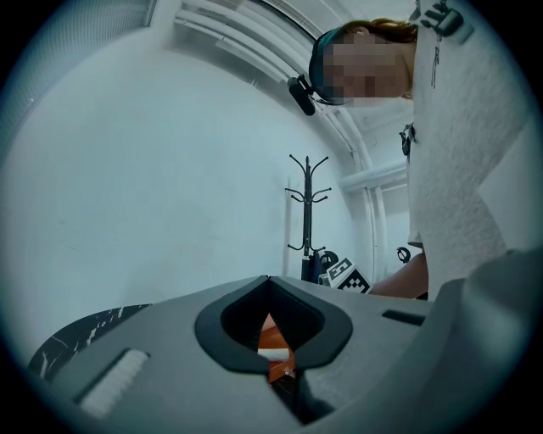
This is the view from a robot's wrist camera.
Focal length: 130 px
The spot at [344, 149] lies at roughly 2.089 m from the camera.
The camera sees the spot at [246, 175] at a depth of 0.837 m.
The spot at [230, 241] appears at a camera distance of 0.700 m.
